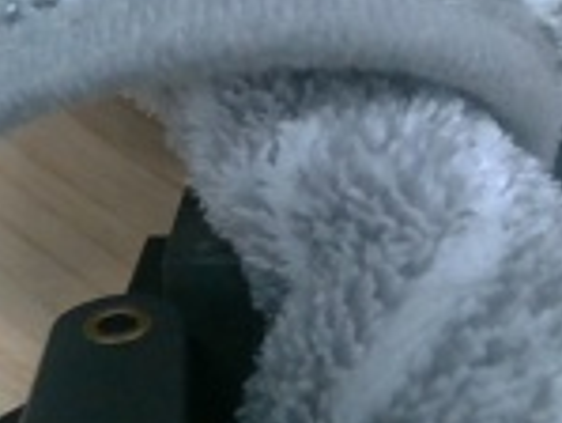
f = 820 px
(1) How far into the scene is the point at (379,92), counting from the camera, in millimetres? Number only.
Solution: 70
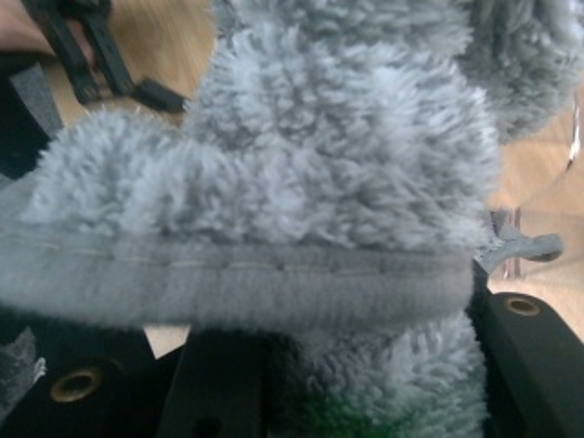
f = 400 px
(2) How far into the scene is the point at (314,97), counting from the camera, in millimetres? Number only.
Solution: 61
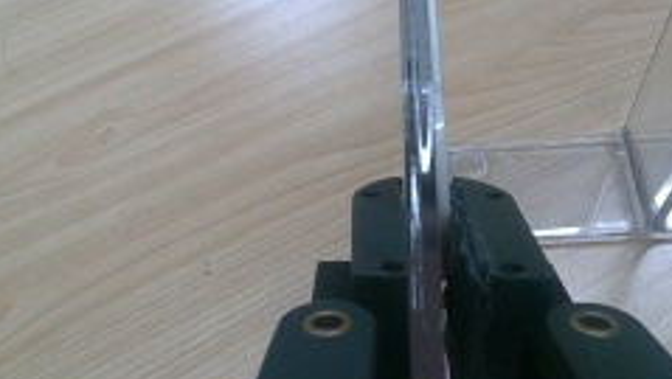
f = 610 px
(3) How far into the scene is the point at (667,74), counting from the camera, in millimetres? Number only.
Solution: 247
